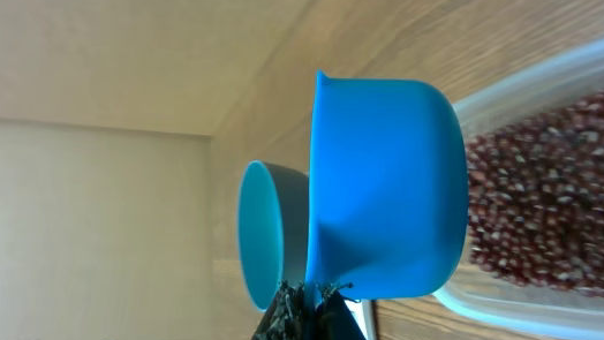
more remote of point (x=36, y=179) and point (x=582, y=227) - Point (x=36, y=179).
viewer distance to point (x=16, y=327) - 38 inches.
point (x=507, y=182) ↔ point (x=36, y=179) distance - 45 inches.
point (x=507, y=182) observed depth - 8 inches.
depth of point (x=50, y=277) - 39 inches.
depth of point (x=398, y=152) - 4 inches.
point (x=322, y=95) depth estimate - 5 inches.
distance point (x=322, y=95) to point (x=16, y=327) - 47 inches.
